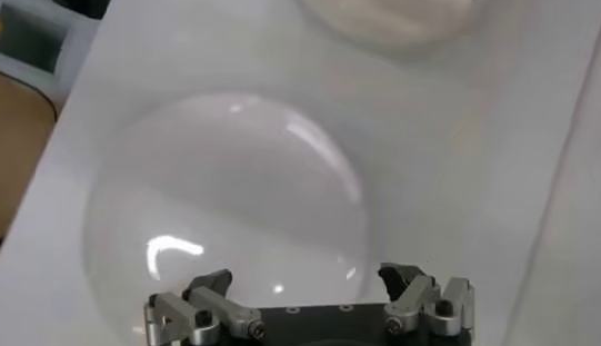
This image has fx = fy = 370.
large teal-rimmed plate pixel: not visible
